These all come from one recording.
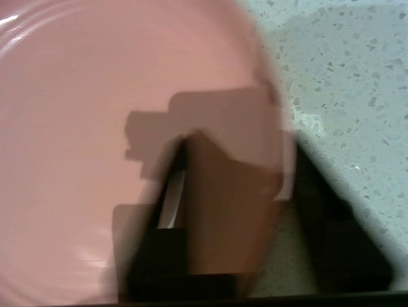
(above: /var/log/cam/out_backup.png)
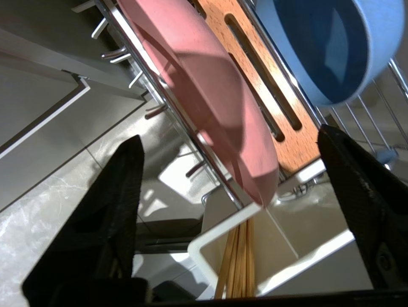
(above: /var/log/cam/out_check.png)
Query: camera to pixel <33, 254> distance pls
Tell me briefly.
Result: 88.1 centimetres from the camera.
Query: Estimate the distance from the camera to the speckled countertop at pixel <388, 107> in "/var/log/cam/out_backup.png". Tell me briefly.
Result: 12.2 centimetres from the camera.
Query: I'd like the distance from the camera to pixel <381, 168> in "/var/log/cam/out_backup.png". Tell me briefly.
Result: That's 11.9 centimetres.
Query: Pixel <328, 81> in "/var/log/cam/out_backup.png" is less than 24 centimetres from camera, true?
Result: yep
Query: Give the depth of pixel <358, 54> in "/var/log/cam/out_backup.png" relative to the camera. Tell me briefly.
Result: It's 12.7 centimetres away.
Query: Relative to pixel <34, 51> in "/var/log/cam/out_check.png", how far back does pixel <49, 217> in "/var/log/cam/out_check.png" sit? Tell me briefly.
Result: It's 59.1 centimetres deeper.
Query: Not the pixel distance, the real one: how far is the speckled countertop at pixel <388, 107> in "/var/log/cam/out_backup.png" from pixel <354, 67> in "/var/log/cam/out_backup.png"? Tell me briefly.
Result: approx 2.4 centimetres
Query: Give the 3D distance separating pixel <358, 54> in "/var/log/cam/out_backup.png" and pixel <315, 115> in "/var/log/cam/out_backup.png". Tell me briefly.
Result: approx 3.5 centimetres
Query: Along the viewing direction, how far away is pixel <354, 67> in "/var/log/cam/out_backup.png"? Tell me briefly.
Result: 12.7 centimetres or so.
